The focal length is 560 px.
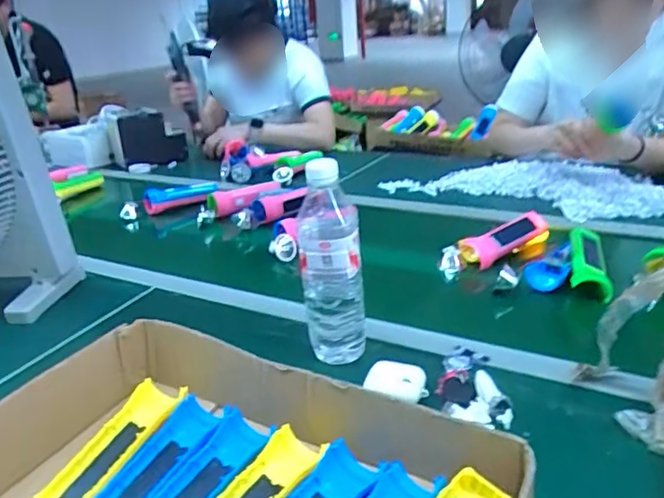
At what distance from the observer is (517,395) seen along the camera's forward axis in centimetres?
56.5

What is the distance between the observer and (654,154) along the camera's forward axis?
3.789 feet

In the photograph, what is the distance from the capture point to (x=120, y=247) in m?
1.276

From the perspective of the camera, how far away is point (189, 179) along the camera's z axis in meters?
1.533

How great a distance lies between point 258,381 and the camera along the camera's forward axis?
1.780 feet

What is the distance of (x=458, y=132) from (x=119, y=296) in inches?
67.77

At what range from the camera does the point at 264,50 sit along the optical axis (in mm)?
1598

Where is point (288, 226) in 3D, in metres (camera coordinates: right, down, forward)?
(-0.078, -0.041, 1.001)

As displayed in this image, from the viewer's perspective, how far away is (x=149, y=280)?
891 millimetres

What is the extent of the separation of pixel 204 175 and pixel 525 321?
1.022m

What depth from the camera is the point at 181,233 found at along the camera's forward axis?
1226 millimetres

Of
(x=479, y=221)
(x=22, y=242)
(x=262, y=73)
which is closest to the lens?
(x=22, y=242)

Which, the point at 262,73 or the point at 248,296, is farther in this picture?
the point at 262,73

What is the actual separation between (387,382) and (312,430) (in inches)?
3.63

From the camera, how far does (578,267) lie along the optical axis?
0.786m

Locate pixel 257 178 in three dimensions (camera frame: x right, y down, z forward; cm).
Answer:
(-19.3, -18.1, 144.0)

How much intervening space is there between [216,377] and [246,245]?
572 mm

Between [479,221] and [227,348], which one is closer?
[227,348]

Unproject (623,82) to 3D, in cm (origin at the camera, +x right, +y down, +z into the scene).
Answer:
(57.5, -32.9, 109.8)

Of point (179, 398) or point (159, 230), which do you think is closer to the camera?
point (179, 398)

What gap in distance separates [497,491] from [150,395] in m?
0.342

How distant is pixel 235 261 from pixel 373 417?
73.5 cm

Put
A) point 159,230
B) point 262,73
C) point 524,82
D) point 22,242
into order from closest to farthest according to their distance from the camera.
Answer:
1. point 22,242
2. point 159,230
3. point 524,82
4. point 262,73
